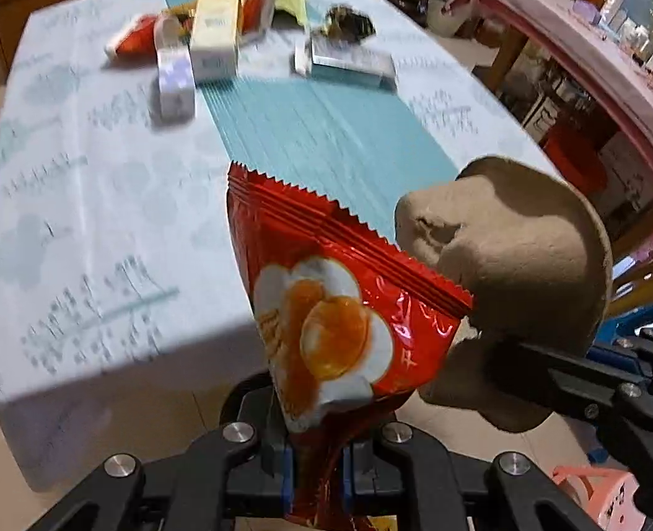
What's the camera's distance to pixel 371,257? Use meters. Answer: approx. 0.069 meters
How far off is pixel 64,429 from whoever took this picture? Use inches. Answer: approx. 9.5 inches
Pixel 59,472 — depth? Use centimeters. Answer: approx. 26.0 centimeters
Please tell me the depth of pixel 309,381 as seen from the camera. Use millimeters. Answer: approx. 67 millimeters
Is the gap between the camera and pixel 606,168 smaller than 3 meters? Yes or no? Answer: yes
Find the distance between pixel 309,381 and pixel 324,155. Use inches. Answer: approx. 12.2 inches
